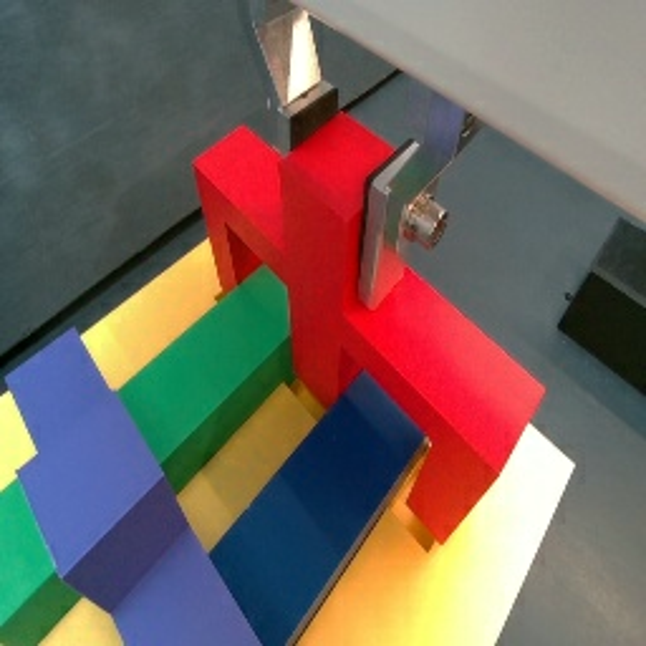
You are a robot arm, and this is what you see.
Q1. how far away is the spot at pixel x=41, y=278 from the camera in this shot
(in cm) Round it.
A1. About 29 centimetres

Q2. Looking at this photo, what's the depth of the spot at pixel x=238, y=394? (in cm) Round it.
A2. About 19 centimetres

Q3. What's the distance to the spot at pixel x=521, y=377 from the camera position? (in cm) Round it.
A3. About 13 centimetres

Q4. What's the z-distance of the spot at pixel x=177, y=253 from the camera? (in cm) Round it.
A4. About 34 centimetres

Q5. When you look at this picture and think about how far things are from the camera, which would you say is nearer, the spot at pixel x=521, y=213 or the spot at pixel x=228, y=218?
A5. The spot at pixel x=228, y=218

Q6. Can you estimate how far the spot at pixel x=238, y=387 is from the spot at pixel x=41, y=278? (in cm) Round it.
A6. About 20 centimetres

